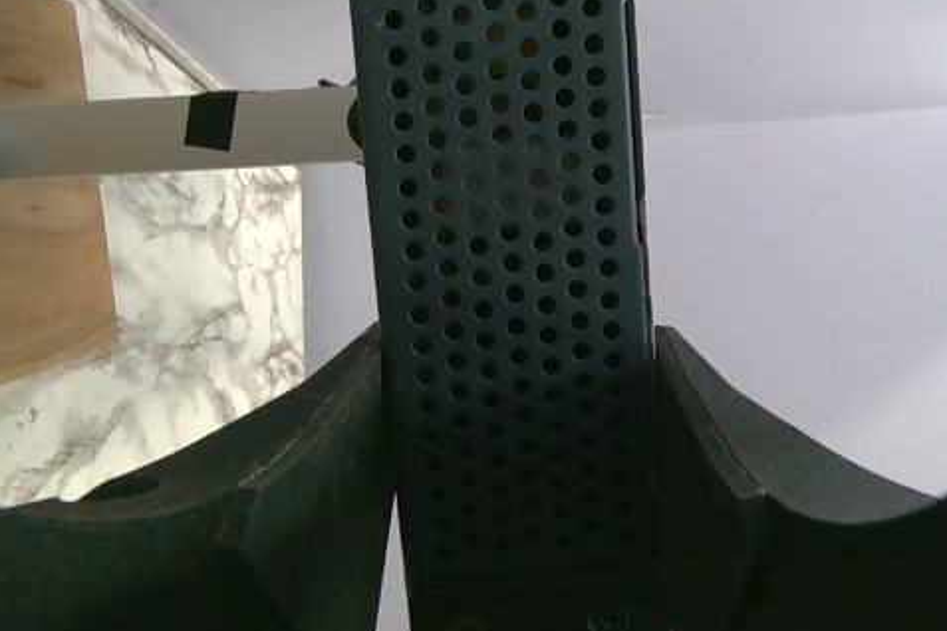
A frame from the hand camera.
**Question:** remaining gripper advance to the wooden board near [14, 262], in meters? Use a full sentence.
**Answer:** The forward distance from the fingertips along the gripper's pointing direction to the wooden board near [14, 262] is 0.177 meters.

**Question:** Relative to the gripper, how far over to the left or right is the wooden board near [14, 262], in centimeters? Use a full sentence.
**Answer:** Relative to the jaws, the side-to-side position of the wooden board near [14, 262] is 28.9 centimeters left.

